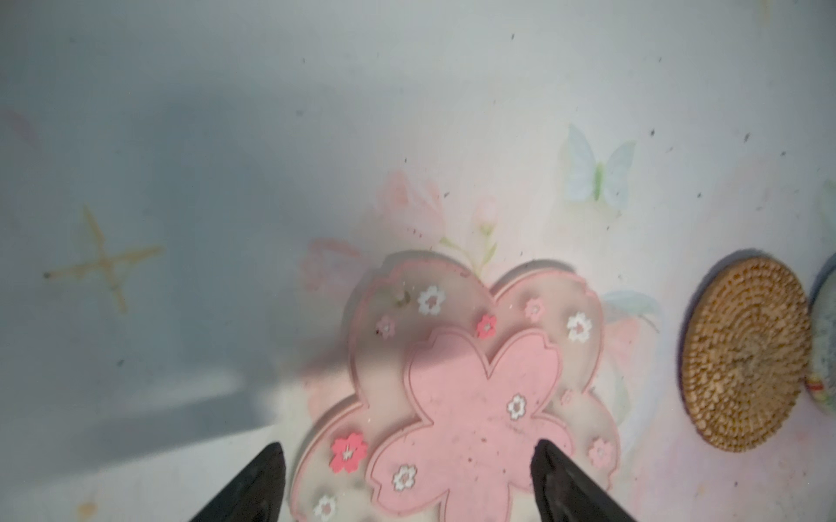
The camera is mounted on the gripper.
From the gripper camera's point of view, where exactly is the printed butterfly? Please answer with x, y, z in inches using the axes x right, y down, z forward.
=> [3.5, -1.7, 5.4]
